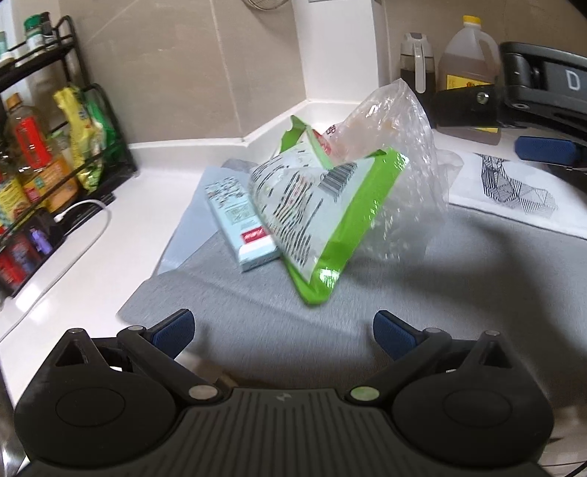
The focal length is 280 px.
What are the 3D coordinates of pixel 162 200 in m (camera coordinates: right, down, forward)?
(-0.216, -0.064, 0.417)

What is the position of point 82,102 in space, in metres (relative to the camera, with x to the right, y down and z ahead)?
(-0.423, -0.281, 0.383)

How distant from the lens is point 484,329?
170 mm

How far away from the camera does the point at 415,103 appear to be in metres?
0.215

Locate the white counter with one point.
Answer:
(108, 250)

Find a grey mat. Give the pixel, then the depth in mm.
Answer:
[460,280], 211 mm

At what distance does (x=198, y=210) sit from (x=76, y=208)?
12.10 inches

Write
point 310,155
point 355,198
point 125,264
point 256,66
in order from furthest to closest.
point 256,66, point 125,264, point 310,155, point 355,198

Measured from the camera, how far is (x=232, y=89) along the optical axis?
0.347 m

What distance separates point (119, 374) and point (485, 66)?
24.41 inches

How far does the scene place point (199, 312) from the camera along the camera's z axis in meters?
0.208

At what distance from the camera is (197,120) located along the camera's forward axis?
0.402m

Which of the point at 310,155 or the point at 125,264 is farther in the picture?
the point at 125,264

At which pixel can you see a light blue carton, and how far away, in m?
(241, 220), 0.262 m

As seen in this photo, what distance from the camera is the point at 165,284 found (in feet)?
0.771

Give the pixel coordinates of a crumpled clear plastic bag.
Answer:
(400, 139)

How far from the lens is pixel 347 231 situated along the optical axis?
17.3cm

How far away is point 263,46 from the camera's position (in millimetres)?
370

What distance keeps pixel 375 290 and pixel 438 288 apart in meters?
0.056

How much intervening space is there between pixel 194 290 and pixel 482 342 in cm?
21.8

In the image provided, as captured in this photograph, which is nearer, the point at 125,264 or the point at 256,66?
the point at 125,264
